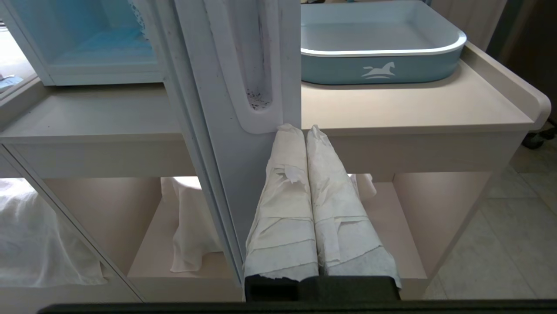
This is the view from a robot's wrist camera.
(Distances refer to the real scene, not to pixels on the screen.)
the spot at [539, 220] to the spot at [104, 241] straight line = 174.3 centimetres
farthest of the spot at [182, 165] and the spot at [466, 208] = the spot at [466, 208]
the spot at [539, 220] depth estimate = 129.3 centimetres
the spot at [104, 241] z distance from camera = 69.5 centimetres
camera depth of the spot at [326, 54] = 47.9 centimetres
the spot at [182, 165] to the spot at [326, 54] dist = 30.6 centimetres
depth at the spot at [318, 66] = 49.4 centimetres
